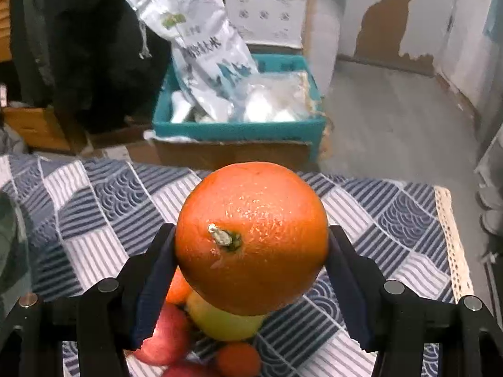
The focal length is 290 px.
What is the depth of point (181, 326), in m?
0.238
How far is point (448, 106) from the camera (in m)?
1.321
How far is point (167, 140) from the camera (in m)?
0.563
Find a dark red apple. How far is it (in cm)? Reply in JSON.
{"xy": [168, 343], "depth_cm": 21.8}
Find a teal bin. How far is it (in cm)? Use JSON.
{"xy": [308, 131], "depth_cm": 57.1}
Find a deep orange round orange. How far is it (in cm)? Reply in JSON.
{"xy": [251, 234], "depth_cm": 9.5}
